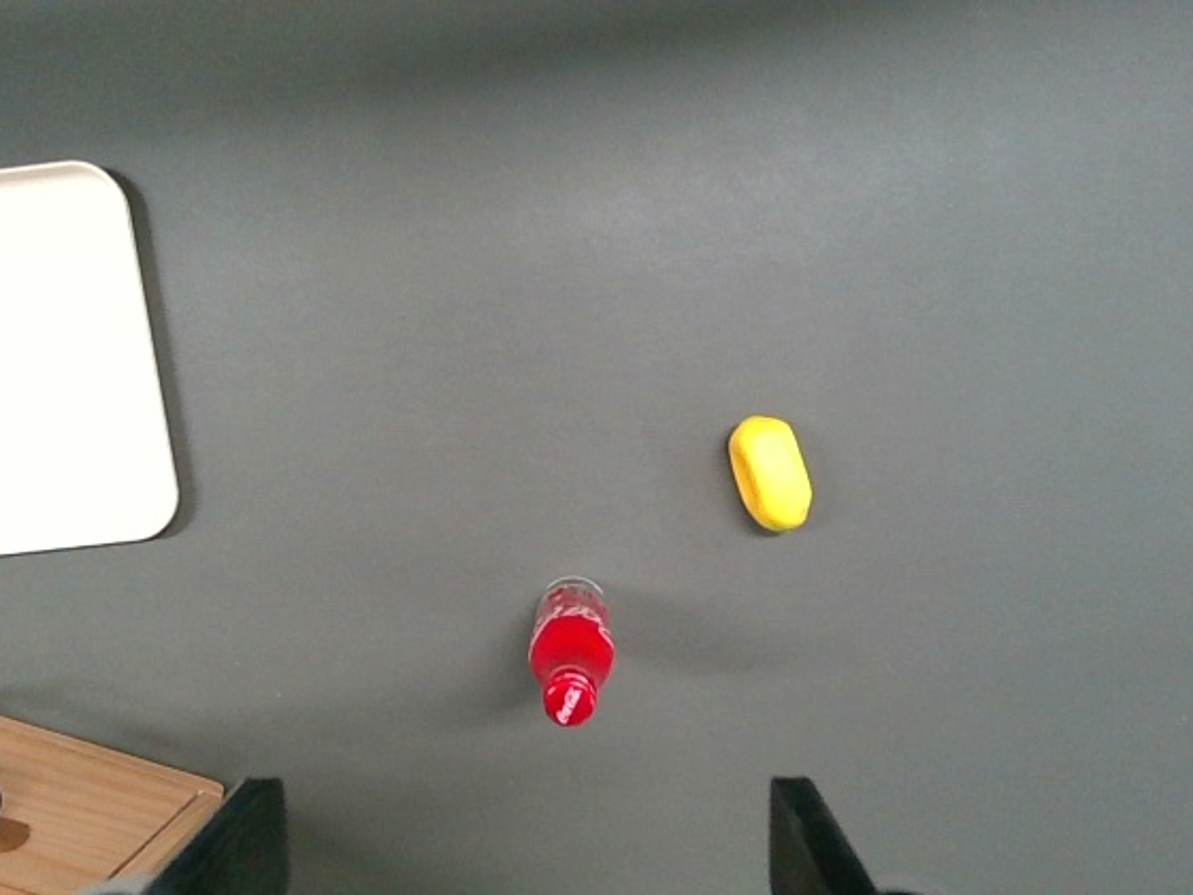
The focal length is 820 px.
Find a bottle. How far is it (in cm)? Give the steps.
Pixel: (572, 651)
Edge pixels: (529, 652), (614, 652)
Span in pixels = 614 - 529 = 85 px
True span ≈ 5.2 cm
Distance = focal length · true span / span in pixels = 820 · 5.2 / 85 = 50.2 cm
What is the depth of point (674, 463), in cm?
60.6
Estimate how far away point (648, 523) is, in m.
0.61
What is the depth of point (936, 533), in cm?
61.6
